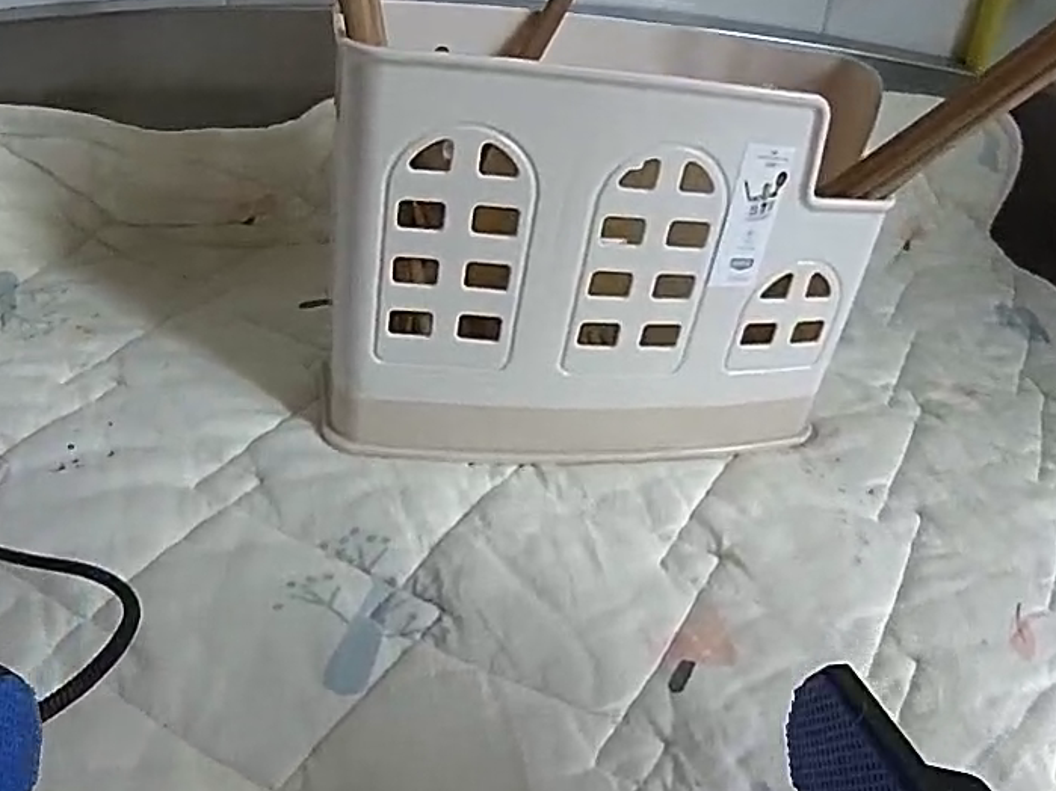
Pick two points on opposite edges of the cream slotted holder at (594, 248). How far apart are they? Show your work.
Physical span: about 15.5 cm
Edge pixels: (598, 457), (618, 20)
Span in the image = sqrt((618 - 598)^2 + (457 - 20)^2) = 437 px
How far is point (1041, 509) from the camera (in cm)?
32.2
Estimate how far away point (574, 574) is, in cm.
28.3
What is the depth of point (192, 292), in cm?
39.3
